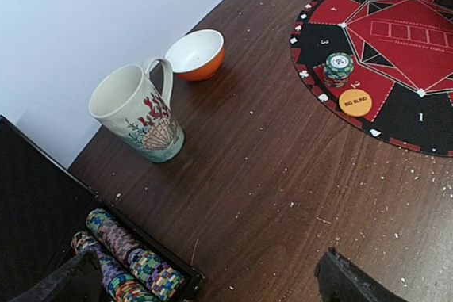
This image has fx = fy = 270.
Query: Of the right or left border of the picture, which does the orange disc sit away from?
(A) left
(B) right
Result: (A)
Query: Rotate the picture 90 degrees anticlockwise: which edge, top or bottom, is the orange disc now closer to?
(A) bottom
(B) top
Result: (B)
